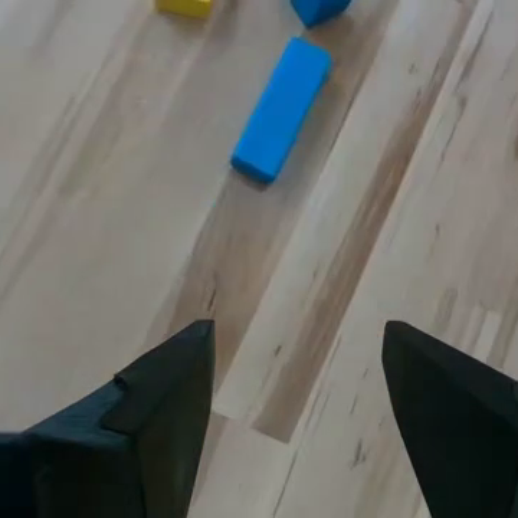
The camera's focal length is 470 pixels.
- How far are the pincers' tips from the blue bar located at (284, 107) in meters? No need to be exact.
= 0.16
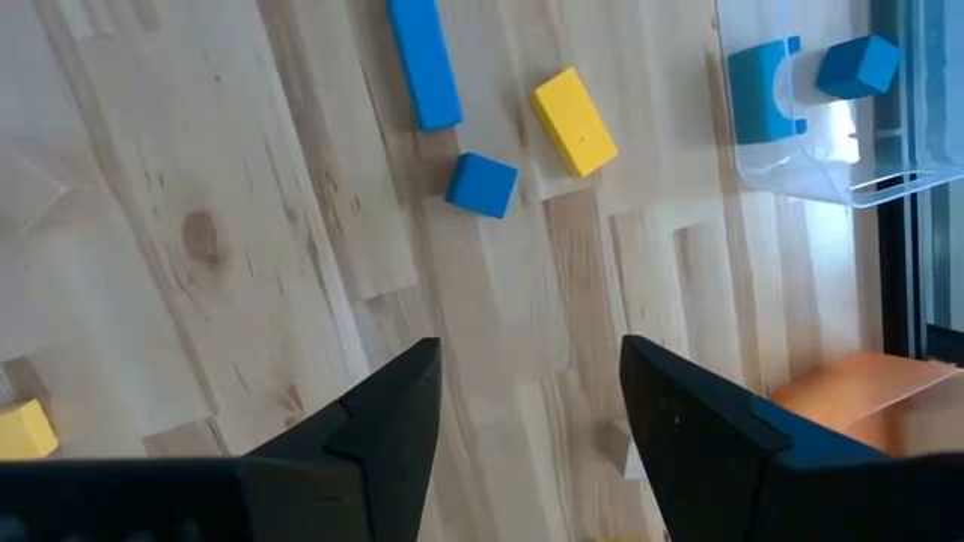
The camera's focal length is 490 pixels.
- How far are the pincers' tips from the yellow block in meters? No need to be exact.
= 0.22
